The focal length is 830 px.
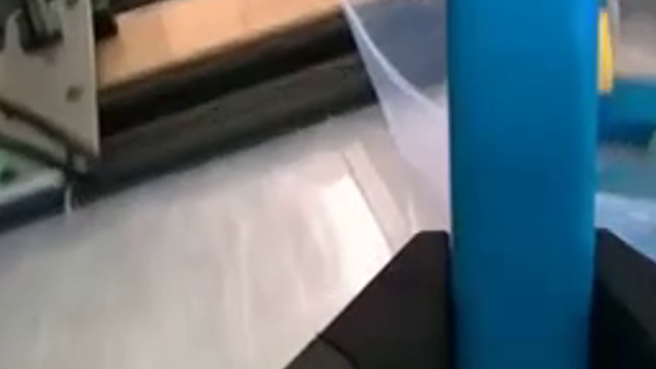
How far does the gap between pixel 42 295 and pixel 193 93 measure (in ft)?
0.404

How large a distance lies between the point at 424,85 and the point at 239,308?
13.5 centimetres

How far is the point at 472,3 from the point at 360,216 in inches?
10.37

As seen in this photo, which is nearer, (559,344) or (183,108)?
(559,344)

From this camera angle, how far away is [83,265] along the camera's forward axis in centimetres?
36.2

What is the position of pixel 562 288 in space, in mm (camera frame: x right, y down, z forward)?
(25, 11, 86)

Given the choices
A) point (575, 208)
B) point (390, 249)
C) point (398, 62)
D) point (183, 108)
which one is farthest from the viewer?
point (183, 108)

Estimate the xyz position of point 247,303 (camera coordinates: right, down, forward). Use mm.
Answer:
(-29, 44, 321)

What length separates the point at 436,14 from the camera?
36.3 centimetres

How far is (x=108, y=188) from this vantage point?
1.282 ft

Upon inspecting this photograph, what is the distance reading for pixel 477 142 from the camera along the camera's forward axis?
0.083 m

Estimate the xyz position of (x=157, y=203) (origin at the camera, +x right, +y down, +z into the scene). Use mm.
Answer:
(-74, 8, 379)

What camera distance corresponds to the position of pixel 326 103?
0.394m

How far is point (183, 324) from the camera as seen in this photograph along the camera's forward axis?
321mm

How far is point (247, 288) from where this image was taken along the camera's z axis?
327mm

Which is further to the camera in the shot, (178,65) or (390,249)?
(178,65)

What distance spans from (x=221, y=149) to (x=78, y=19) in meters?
0.166

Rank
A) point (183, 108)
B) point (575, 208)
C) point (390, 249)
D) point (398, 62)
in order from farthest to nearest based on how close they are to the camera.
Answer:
point (183, 108) > point (398, 62) > point (390, 249) > point (575, 208)

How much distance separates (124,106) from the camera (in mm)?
420

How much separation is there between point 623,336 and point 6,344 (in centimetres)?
30.1

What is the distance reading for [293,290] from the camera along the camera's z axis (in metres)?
0.319

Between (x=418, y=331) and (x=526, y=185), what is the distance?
0.019 metres

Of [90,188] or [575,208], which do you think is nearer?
[575,208]
